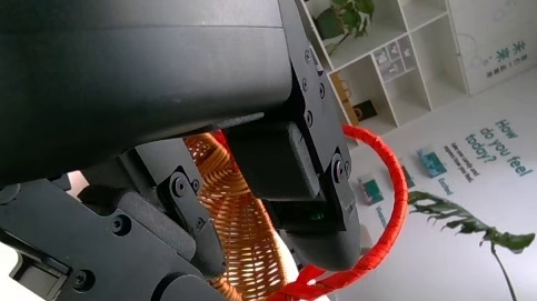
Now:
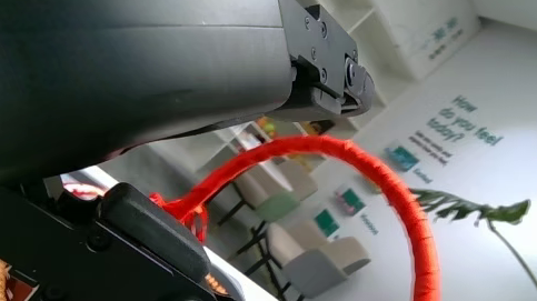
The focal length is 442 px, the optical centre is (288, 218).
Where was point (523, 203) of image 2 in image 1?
[528, 236]
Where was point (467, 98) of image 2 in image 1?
[511, 123]
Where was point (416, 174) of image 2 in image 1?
[440, 183]
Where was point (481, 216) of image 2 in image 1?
[486, 236]
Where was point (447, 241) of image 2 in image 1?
[448, 251]
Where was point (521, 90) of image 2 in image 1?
out of view
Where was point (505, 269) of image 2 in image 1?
[495, 293]
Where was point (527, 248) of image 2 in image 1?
[520, 277]
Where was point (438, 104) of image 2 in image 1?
[481, 123]
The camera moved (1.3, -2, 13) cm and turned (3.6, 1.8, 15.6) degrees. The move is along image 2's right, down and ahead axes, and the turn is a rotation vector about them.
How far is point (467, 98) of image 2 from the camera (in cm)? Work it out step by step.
In image 1: (511, 123)
Lens distortion: small
Corrected for the turn = (511, 123) rotated by (-3.6, -1.8, -15.6) degrees = (462, 100)
Shift in x = 462 − 467 = -5 px, too small to triangulate
Depth by eye ≈ 356.4 cm
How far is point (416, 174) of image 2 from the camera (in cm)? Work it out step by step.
In image 1: (440, 183)
Lens distortion: small
Corrected for the turn = (440, 183) rotated by (-3.6, -1.8, -15.6) degrees = (413, 174)
Shift in x = 413 − 416 = -3 px, too small to triangulate
Depth by eye ≈ 351.0 cm
